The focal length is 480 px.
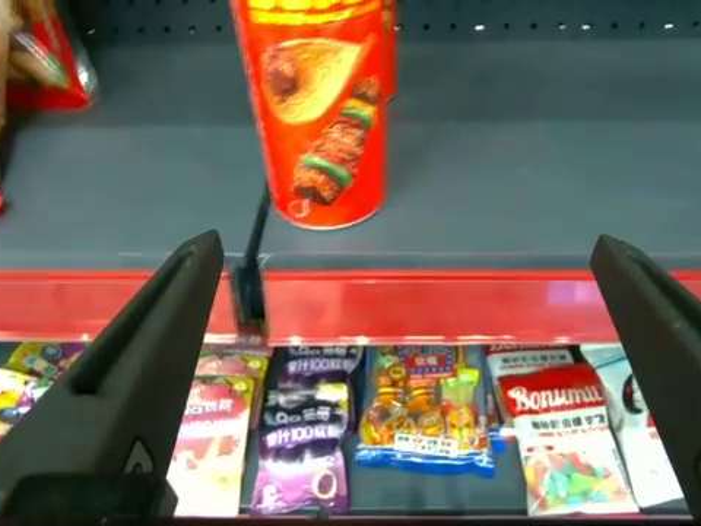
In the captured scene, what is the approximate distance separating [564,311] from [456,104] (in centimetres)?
18.7

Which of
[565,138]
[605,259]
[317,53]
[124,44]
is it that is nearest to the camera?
[605,259]

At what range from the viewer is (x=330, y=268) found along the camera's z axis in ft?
0.816

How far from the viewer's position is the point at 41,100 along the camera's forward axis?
377mm

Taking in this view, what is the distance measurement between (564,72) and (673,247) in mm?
215

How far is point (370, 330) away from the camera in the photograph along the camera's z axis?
25.0 centimetres

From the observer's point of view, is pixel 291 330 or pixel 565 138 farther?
pixel 565 138

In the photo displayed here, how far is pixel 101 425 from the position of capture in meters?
0.074

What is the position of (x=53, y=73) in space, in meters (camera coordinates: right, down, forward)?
(-0.223, -0.142, 0.374)

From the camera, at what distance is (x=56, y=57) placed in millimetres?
375

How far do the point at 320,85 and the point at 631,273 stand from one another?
15.1cm

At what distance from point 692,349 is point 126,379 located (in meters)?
0.102

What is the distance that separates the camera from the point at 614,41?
1.425 feet

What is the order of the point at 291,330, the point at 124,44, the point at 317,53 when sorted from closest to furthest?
the point at 317,53 → the point at 291,330 → the point at 124,44

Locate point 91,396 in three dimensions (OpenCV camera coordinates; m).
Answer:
(-0.043, 0.022, 0.081)

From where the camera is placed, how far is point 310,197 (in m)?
0.250

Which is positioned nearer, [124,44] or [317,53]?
[317,53]

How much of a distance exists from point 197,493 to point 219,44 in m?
0.479

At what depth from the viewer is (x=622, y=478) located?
1.754 feet

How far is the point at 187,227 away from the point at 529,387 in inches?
18.81

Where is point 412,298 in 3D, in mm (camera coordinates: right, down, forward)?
(32, 19, 242)

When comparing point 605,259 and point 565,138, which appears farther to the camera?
point 565,138

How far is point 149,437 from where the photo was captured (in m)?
0.087
